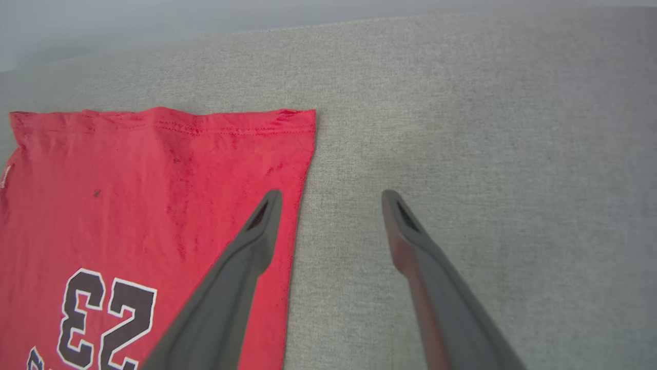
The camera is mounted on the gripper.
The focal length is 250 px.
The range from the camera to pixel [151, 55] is 25.6 cm.
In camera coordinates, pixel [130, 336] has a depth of 18.4 cm.
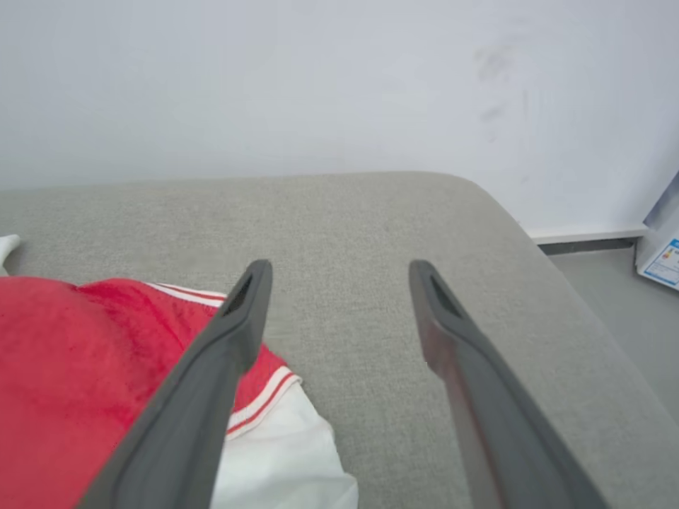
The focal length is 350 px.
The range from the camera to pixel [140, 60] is 47.1 cm.
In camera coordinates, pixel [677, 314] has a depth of 73.8 cm.
